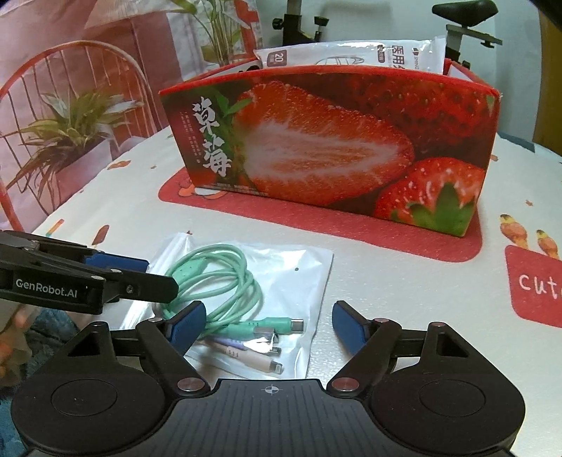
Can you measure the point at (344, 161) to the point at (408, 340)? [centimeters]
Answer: It's about 14.3 centimeters.
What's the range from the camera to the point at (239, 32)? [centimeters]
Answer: Somewhere near 62.0 centimeters.
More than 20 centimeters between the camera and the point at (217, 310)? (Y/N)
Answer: N
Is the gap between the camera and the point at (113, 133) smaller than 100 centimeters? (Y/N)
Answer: Y
